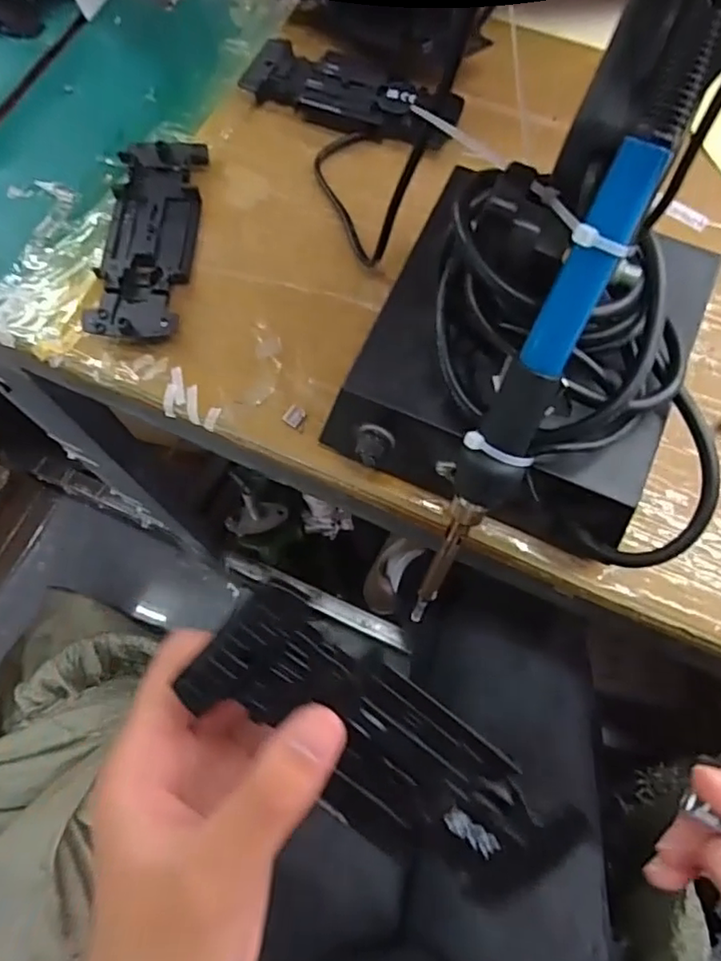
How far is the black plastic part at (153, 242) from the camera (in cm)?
32.6
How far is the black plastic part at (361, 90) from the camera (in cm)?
35.6
